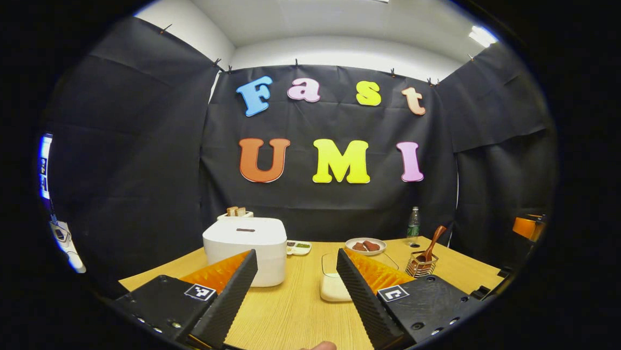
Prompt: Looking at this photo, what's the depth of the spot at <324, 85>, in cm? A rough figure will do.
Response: 101cm

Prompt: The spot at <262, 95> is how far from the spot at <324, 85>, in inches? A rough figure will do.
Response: 17in

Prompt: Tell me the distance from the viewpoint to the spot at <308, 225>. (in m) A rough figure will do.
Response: 0.91m

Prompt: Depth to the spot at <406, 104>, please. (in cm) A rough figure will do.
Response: 93cm

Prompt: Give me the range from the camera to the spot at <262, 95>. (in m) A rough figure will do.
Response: 0.99m

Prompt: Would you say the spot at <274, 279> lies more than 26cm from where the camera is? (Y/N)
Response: Y

